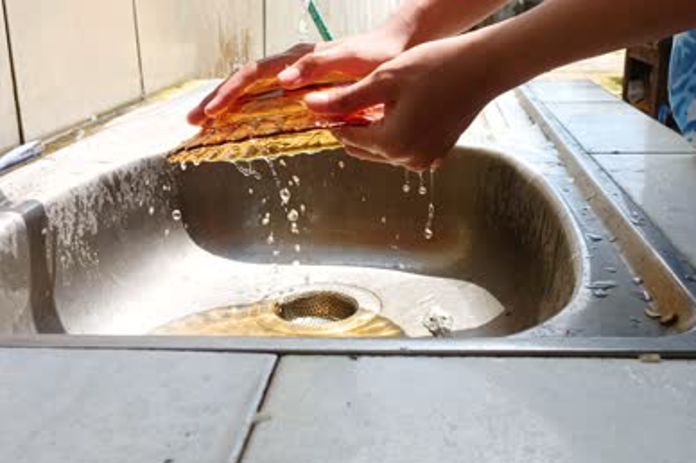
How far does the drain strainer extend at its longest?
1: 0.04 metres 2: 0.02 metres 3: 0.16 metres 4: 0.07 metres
4: 0.07 metres
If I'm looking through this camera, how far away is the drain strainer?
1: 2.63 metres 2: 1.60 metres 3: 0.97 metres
3: 0.97 metres
